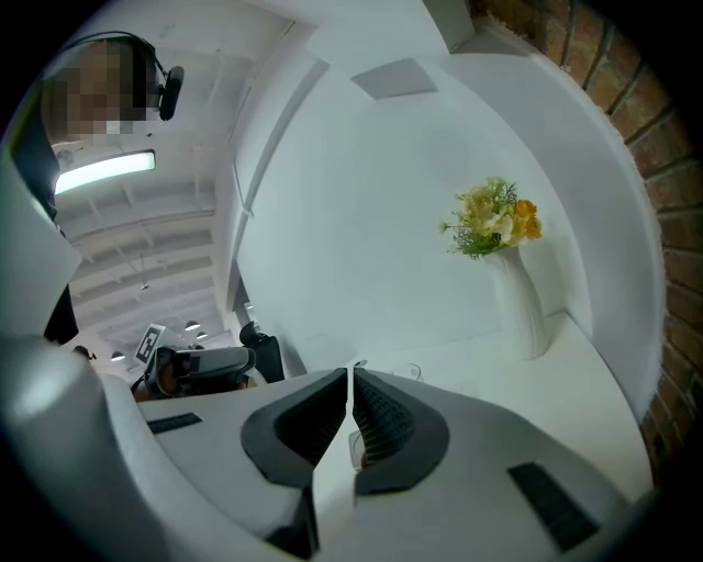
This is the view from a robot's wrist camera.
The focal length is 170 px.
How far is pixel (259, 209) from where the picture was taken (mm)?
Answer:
~1153 millimeters
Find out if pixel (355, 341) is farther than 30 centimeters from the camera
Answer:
yes
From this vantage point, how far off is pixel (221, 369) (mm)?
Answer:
~148 millimeters
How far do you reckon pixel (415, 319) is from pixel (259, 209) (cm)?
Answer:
~133.3 centimeters
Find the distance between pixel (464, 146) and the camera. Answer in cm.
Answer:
~31.9 centimeters
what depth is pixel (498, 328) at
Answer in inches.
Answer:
~14.4 inches
